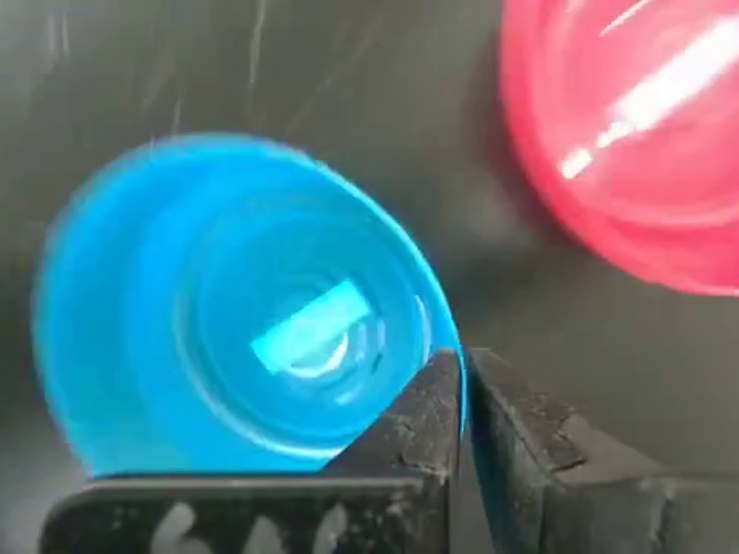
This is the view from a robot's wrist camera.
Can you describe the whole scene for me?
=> Seen from above, a shiny blue cup has its rim between the dark jaws of a gripper, and a pinkish-red container is partly in view at the upper right. Both are over a dark grey surface with faint light streaks, and bright reflections show inside them. The image is a little blurry.
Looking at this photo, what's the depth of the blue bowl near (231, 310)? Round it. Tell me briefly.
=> About 0.17 metres.
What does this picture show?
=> A robot gripper is closed around the rim of a blue plastic cup, with a pinkish-red container nearby on a dark surface.
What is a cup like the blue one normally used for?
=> It is normally used for holding drinks.
